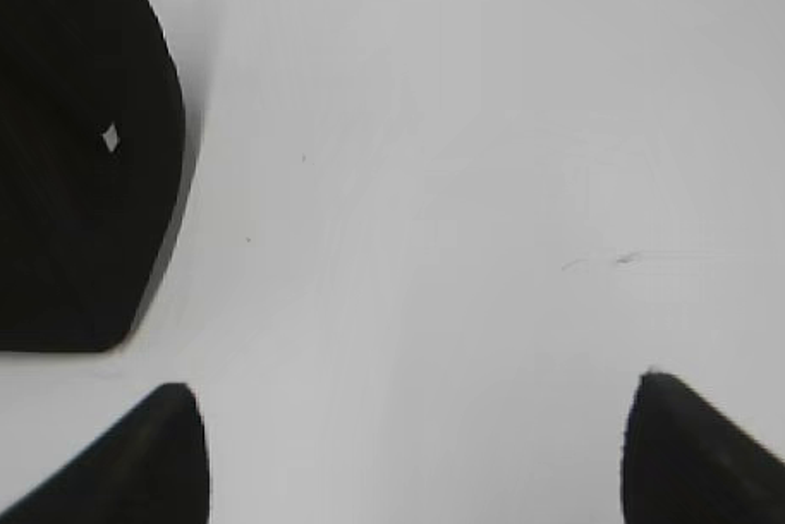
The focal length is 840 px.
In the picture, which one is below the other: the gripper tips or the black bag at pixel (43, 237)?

The gripper tips appear below the black bag at pixel (43, 237) in the picture.

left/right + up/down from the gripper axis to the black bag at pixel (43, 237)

Move the gripper 5.6 in left and 2.0 in down.

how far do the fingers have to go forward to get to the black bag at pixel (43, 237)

8.2 in along the approach axis.

